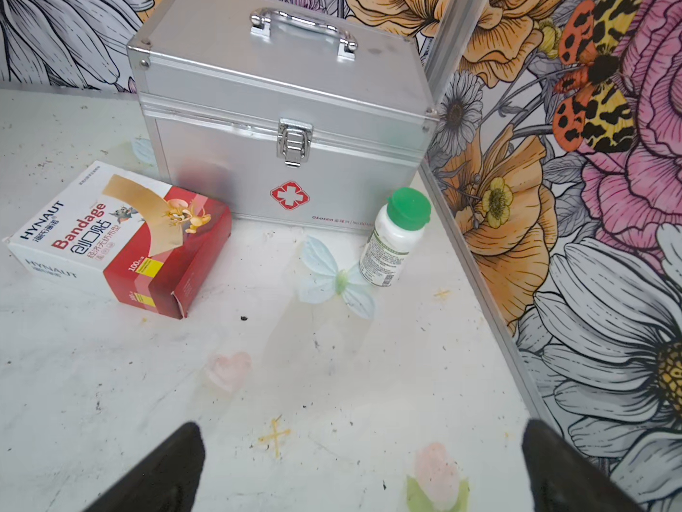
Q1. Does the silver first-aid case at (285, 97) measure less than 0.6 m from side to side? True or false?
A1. True

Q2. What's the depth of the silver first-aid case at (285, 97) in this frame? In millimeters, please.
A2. Approximately 267 mm

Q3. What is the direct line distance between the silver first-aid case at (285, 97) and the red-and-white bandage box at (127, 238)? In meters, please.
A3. Approximately 0.174 m

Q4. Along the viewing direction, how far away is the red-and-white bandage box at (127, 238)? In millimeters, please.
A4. Approximately 276 mm

